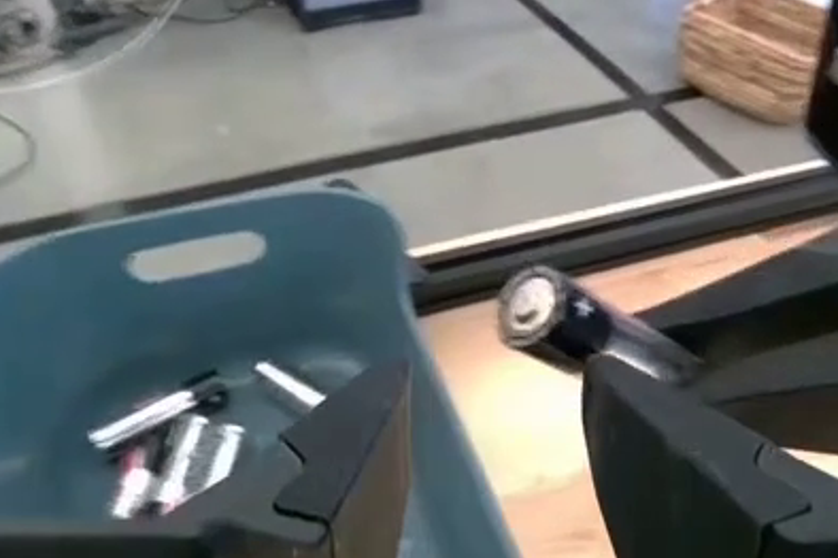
Question: If the lens is focused on the silver battery near x=177, y=403, should I tell the photographer to turn the focus farther or nearer to sharpen the black-and-copper battery near x=554, y=320?
[A] farther
[B] nearer
Answer: [B]

Question: From the camera's view, does putting your hand on the left side of the silver battery near x=177, y=403 and pushing move the silver battery near x=177, y=403 toward the black-and-copper battery near x=554, y=320?
[A] no
[B] yes
Answer: [B]

Question: Wedging a spacer between the silver battery near x=177, y=403 and the black-and-copper battery near x=554, y=320, should it be placed just left or right of the silver battery near x=177, y=403 in the image?
[A] left
[B] right
Answer: [B]

